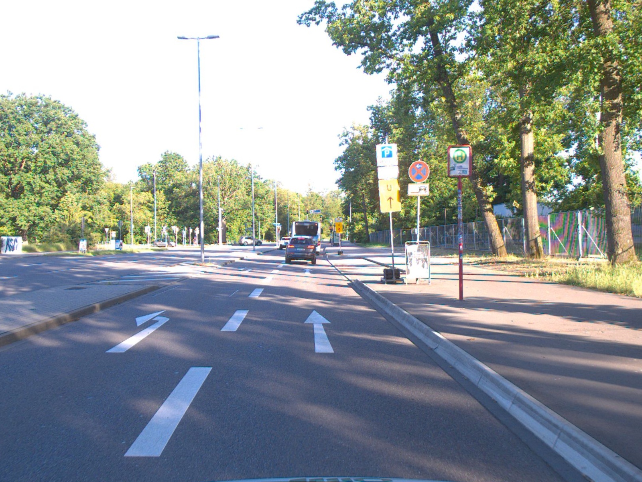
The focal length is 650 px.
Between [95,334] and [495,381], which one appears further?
[95,334]

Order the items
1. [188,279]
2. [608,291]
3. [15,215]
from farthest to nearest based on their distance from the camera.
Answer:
1. [15,215]
2. [188,279]
3. [608,291]

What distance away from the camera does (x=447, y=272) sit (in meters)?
23.1

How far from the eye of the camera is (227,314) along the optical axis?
40.9ft

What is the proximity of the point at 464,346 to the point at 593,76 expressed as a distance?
12.1 metres

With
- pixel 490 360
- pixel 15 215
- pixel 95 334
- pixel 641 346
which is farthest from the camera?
pixel 15 215

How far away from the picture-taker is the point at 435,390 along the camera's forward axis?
645 centimetres

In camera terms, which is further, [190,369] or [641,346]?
[641,346]

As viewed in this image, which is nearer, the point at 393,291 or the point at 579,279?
the point at 393,291

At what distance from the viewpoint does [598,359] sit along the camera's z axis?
22.7 feet

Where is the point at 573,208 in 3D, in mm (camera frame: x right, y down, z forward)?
(13589, -1655, 35196)

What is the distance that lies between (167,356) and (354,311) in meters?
5.66

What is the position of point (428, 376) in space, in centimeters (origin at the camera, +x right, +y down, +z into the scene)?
(116, 139, 699)

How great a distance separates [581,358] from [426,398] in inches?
79.1

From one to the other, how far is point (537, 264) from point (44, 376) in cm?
2011

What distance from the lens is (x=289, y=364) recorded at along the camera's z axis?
7648 millimetres

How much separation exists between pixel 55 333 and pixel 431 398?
20.7ft

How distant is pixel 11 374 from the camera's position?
6851mm

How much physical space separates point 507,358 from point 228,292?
36.1ft

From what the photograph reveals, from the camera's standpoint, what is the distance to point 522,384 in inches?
236

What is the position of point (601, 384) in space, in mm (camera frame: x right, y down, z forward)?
(2518, 1223, 5886)

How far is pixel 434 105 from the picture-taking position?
28.5m

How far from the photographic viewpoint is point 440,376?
279 inches
